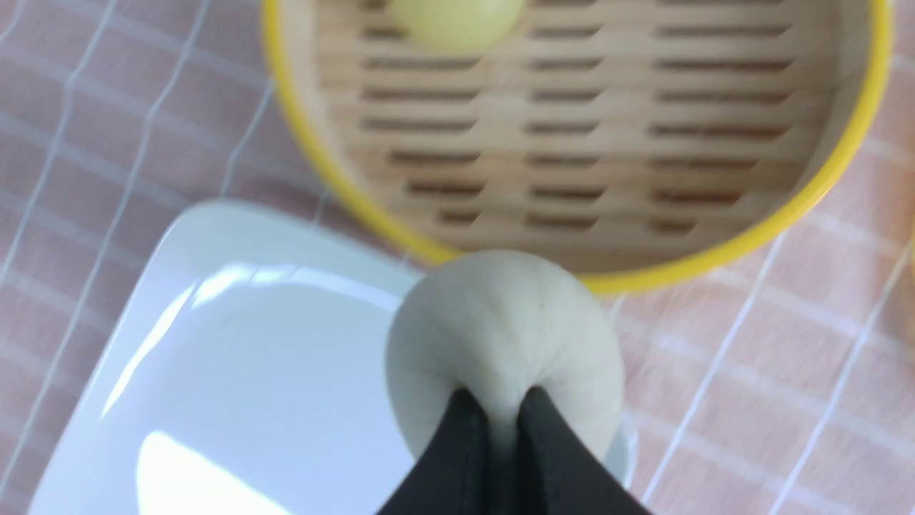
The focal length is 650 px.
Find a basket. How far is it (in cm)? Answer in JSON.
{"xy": [617, 147], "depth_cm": 26.0}
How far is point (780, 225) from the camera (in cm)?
21.7
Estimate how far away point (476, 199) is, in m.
0.272
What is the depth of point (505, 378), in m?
0.113
